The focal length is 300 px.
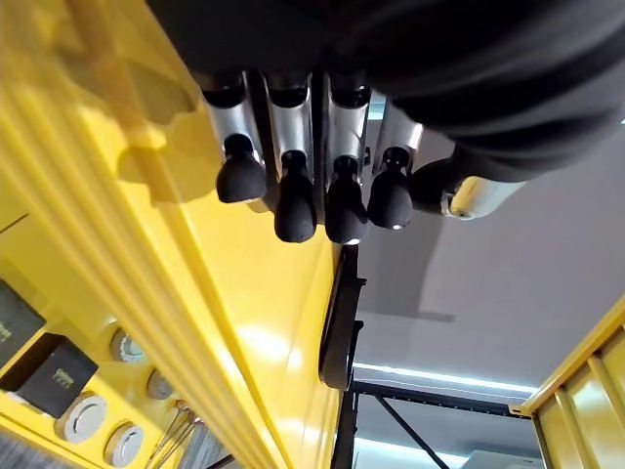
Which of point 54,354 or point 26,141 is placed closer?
point 26,141

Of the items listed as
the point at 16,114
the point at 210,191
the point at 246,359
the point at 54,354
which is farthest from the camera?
the point at 54,354

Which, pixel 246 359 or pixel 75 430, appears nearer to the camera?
pixel 246 359

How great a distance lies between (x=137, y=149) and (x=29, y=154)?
0.032 m

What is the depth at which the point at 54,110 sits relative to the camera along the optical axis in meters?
0.085

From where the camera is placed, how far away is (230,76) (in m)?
0.084

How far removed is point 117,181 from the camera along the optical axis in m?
0.098

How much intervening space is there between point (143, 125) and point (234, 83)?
0.036 meters

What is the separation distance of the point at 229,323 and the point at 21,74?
122 millimetres

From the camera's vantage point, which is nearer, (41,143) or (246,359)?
(41,143)

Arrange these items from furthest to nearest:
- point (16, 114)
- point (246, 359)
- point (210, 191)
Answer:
1. point (246, 359)
2. point (210, 191)
3. point (16, 114)

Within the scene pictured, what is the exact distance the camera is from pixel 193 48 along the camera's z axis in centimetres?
6.9

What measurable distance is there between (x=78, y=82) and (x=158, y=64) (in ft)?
0.087

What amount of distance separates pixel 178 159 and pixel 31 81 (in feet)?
0.141

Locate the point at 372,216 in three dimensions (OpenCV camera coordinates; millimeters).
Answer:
(18, -13, 104)

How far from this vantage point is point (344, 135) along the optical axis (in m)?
0.100

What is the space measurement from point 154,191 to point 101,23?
0.160 feet

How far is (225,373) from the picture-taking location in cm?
17.0

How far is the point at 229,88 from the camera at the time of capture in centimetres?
8.8

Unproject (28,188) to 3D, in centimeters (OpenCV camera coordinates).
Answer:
(-9.9, -2.2, 10.3)

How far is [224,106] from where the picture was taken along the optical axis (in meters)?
0.091

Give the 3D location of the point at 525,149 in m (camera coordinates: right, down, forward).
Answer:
(0.042, -0.021, 0.062)

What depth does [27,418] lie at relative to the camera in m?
0.483
